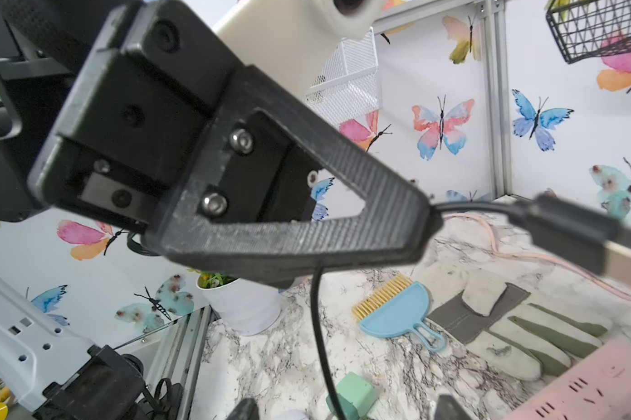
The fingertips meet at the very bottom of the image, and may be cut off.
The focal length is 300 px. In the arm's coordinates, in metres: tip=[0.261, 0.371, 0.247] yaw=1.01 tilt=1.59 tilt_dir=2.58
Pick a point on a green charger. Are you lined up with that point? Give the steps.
Green charger: pixel (351, 398)
Spot straight below the gripper: (339, 416)
Error right in the image ≈ -0.043 m (measured in the arm's xy plane; from this camera angle, the point appears right of the landing spot)
Error up in the image ≈ 0.180 m
Image right, in the arm's axes = (cos(yaw), sin(yaw)) = (cos(1.01), sin(1.01)) = (0.532, 0.847)
Image up, in the arm's axes = (-sin(yaw), cos(yaw)) = (-0.847, 0.532)
Move = error right · image right + error up · image up = -0.043 · (0.532, 0.847) + 0.180 · (-0.847, 0.532) = (-0.175, 0.059) m
Target = tip + move = (0.261, 0.371) + (-0.175, 0.059) = (0.086, 0.430) m
Distance to move = √((-0.175)² + 0.059²) = 0.185 m
Lined up (within 0.02 m)? 0.185 ≥ 0.02, so no
